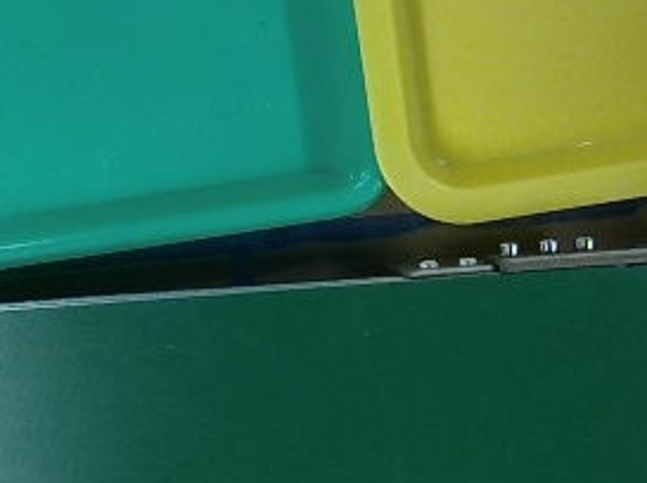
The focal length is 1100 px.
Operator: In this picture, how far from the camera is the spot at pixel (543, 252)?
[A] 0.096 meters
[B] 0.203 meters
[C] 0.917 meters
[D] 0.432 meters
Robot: [D]
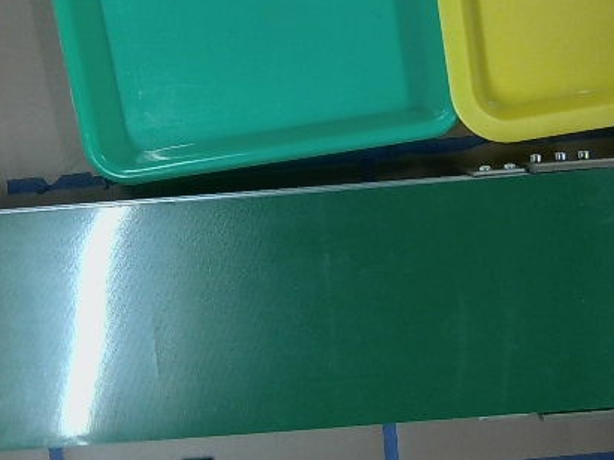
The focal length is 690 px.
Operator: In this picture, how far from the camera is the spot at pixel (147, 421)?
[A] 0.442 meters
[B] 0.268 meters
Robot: [A]
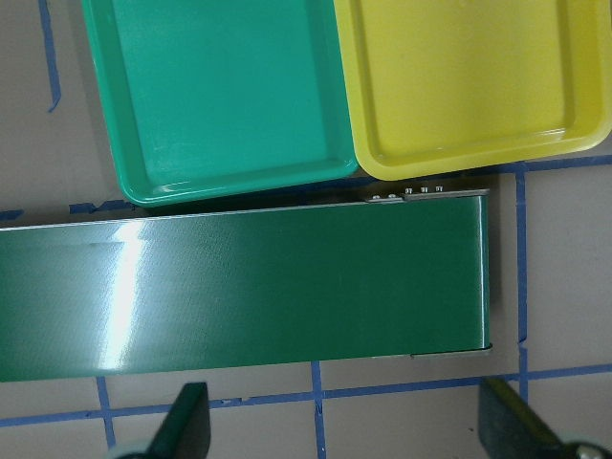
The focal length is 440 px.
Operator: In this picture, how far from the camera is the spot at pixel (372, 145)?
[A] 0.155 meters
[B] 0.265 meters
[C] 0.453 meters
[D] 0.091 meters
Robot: [C]
